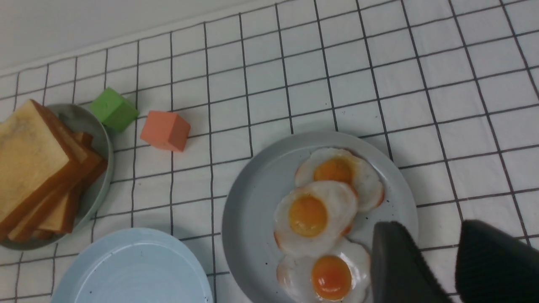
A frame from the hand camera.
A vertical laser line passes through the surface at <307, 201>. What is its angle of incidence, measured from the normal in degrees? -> 15°
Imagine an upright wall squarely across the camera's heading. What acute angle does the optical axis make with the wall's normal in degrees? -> 64°
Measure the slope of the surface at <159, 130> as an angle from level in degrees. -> 1°
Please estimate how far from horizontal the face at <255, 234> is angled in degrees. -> 0°
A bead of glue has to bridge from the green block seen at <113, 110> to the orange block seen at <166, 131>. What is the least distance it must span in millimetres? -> 40 mm
